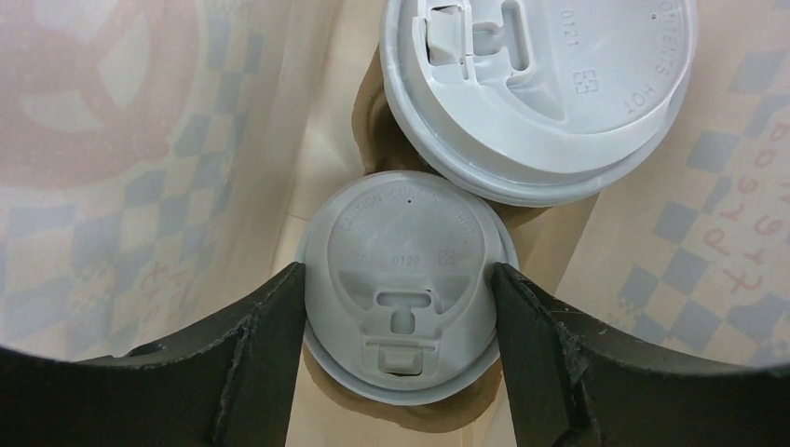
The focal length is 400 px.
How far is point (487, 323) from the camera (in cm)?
13.3
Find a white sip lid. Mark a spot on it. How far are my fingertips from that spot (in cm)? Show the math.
Where the fingertips would meet: at (401, 276), depth ≈ 14.9 cm
White sip lid: at (404, 244), depth ≈ 13.4 cm
Forward = object depth - fingertip depth = 13.4 - 14.9 = -1.5 cm
Right of the fingertips ≈ 0.1 cm
Down from the fingertips ≈ -1.2 cm
Distance = sqrt(forward^2 + right^2 + down^2) = sqrt((-1.5)^2 + 0.1^2 + (-1.2)^2) = 1.9 cm
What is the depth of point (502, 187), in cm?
11.6
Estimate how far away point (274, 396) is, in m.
0.105
